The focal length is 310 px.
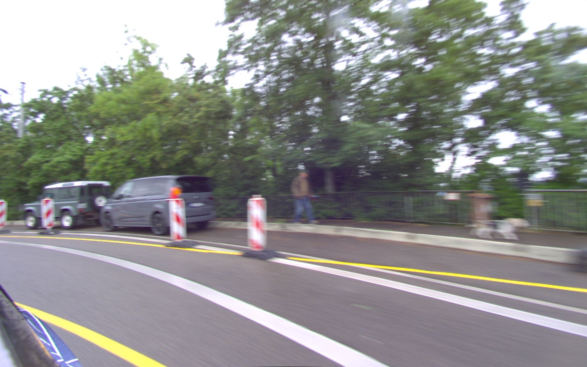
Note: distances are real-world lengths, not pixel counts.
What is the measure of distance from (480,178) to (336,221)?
505 cm

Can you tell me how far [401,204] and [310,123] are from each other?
3.87 m

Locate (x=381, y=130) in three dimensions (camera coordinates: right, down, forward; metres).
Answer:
(2.33, -1.28, 7.69)

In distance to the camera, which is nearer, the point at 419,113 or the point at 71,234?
the point at 419,113

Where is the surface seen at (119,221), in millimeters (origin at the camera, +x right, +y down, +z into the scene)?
(-6109, 1373, 10976)

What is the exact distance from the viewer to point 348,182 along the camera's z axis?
12.1 metres

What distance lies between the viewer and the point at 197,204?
33.0 feet

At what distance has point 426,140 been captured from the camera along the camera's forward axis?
370 inches

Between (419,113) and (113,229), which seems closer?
(419,113)

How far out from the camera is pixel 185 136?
15.3m

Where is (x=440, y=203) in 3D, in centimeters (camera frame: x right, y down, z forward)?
(477, 65, 959)

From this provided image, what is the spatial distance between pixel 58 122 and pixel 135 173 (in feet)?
20.4

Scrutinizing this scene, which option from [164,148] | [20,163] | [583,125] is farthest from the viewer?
[20,163]

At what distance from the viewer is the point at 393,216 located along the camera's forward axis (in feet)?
32.7

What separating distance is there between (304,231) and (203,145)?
7491 millimetres

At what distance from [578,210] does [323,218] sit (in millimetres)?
7196

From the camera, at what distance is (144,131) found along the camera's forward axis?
14.5m

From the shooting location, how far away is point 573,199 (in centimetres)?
788

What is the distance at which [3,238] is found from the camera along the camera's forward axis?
1150 cm

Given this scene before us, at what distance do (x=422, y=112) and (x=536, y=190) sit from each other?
147 inches

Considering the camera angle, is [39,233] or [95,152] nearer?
[39,233]

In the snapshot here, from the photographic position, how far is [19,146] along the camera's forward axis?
1865 centimetres

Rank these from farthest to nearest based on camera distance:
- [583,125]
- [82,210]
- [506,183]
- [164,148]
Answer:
1. [164,148]
2. [82,210]
3. [506,183]
4. [583,125]
